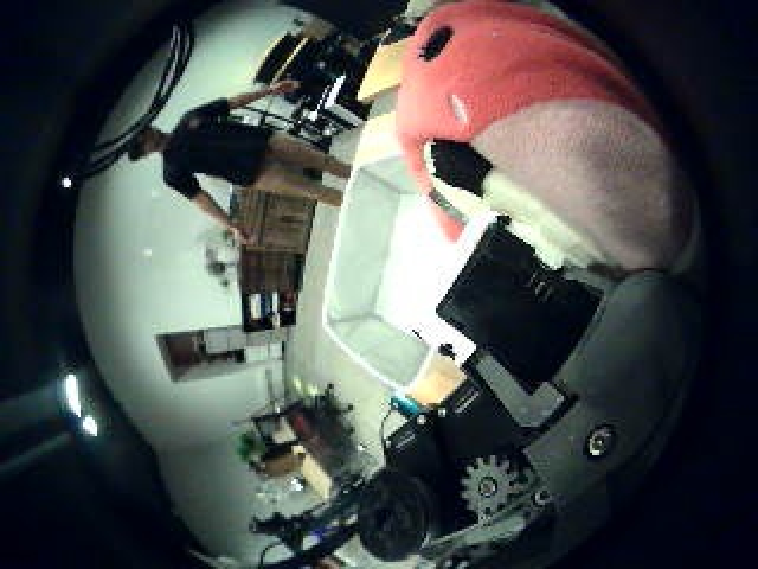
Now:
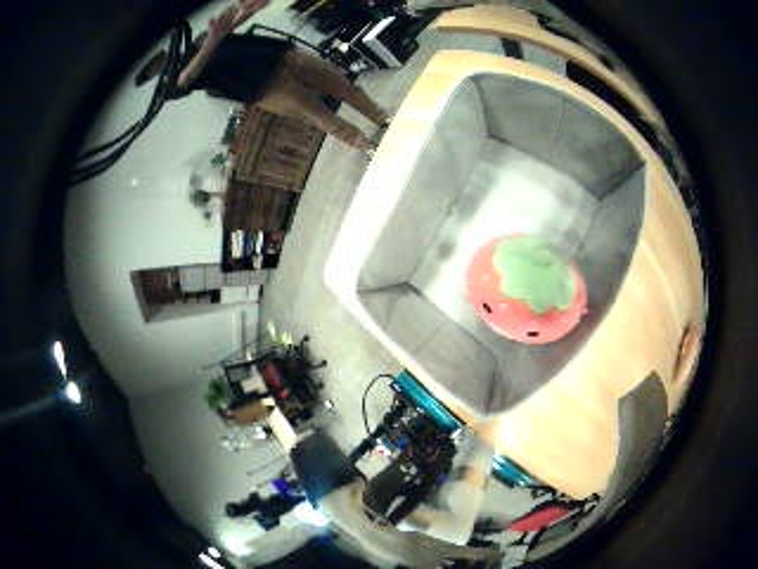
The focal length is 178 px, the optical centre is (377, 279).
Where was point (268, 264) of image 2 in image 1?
[286, 322]
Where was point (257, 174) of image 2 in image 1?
[264, 242]
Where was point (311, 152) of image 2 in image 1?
[308, 217]
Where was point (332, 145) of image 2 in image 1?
[324, 209]
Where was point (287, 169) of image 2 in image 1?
[290, 234]
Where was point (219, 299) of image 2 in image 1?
[244, 359]
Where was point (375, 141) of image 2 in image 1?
hidden
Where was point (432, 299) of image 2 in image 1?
[391, 323]
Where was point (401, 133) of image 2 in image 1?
[351, 207]
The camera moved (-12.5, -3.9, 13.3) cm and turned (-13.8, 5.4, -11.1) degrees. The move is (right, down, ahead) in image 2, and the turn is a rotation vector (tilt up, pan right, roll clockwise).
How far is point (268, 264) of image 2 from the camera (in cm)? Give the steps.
Match in image 1: (286, 322)
Lens distortion: too large to triangulate
Depth ≈ 236.0 cm
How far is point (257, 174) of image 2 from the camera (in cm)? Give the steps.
Match in image 1: (264, 242)
Lens distortion: too large to triangulate
Depth ≈ 138.4 cm
